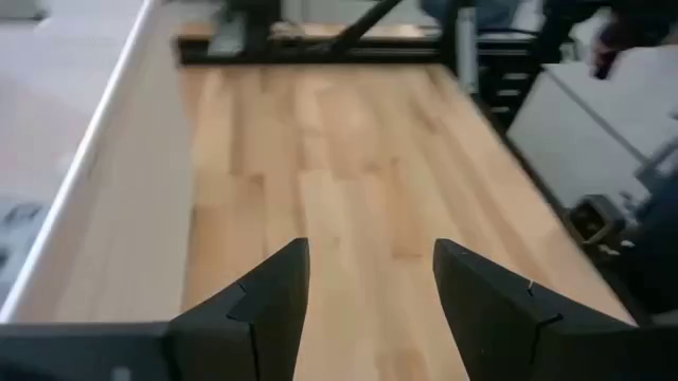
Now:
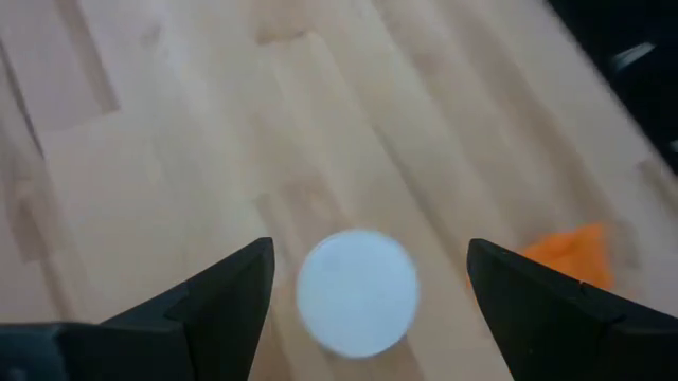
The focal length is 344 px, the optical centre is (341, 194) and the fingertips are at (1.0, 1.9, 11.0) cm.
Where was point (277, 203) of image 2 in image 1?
[388, 367]
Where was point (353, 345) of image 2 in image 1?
out of view
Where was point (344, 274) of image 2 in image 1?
out of view
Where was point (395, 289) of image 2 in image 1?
out of view
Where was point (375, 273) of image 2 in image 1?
out of view
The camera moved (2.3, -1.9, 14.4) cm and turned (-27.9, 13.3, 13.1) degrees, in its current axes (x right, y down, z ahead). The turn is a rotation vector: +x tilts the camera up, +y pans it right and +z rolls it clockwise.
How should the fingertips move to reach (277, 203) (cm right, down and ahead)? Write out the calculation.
In image 1: (388, 367)
Lens distortion: small
With the camera's turn undone = (388, 367) rotated by (27.9, -13.3, -13.1) degrees = (322, 182)
Parallax in x = 322 - 277 = 45 px
Pixels from centre = 322 - 341 = -19 px
Depth = (focal length * move right - pixels from centre * move ahead) / parallax = (344 * 2.3 - (-19) * 14.4) / 45 = (791.2 - (-273.6)) / 45 = 1064.8 / 45 = 23.7 cm
Right of the camera = (x - centre x) * depth / focal length = (277 - 341) * 23.7 / 344 = -4.4 cm
Down from the camera = (y - centre y) * depth / focal length = (203 - 194) * 23.7 / 344 = 0.6 cm
From the fingertips = (right, down, depth) - fingertips = (-4.4, 0.6, 23.7) - (1.0, 1.9, 11.0) = (-5.4, -1.3, 12.7) cm
If I closed now, would that point be between the fingertips? no
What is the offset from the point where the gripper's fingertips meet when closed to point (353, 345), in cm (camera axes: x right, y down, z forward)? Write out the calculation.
In image 1: out of view, so can't triangulate
Depth by eye ≈ 15.2 cm
Right of the camera = (x - centre x) * depth / focal length = (353 - 341) * 15.2 / 344 = 0.5 cm
Down from the camera = (y - centre y) * depth / focal length = (345 - 194) * 15.2 / 344 = 6.7 cm
From the fingertips = (right, down, depth) - fingertips = (0.5, 6.7, 15.2) - (1.0, 1.9, 11.0) = (-0.5, 4.8, 4.2) cm
If I closed now, would that point be between the fingertips? no
